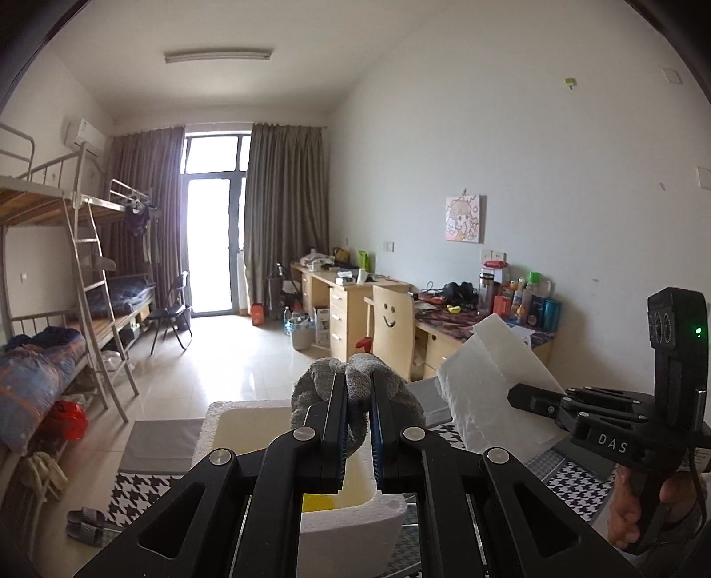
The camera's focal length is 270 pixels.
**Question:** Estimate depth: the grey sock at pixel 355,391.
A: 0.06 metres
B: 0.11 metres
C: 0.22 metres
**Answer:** B

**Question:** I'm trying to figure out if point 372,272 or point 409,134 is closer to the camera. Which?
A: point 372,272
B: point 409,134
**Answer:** B

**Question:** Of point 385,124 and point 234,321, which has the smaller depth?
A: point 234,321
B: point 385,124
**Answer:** B

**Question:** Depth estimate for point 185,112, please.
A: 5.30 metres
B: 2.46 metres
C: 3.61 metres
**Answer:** B

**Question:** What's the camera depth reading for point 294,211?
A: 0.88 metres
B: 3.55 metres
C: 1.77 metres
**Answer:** B

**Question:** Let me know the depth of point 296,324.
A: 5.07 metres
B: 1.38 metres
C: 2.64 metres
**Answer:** C

